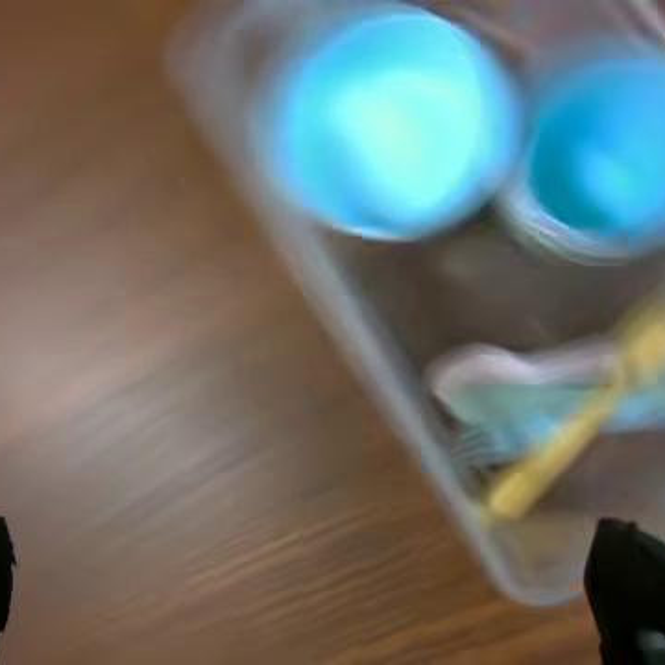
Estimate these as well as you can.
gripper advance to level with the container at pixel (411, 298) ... 266 millimetres
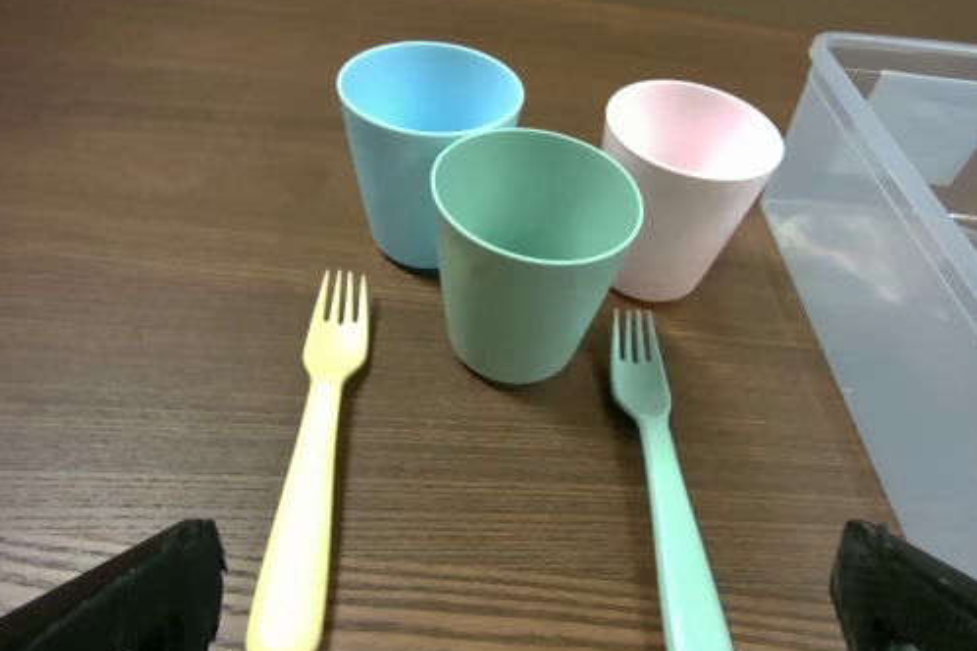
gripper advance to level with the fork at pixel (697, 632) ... 71 millimetres
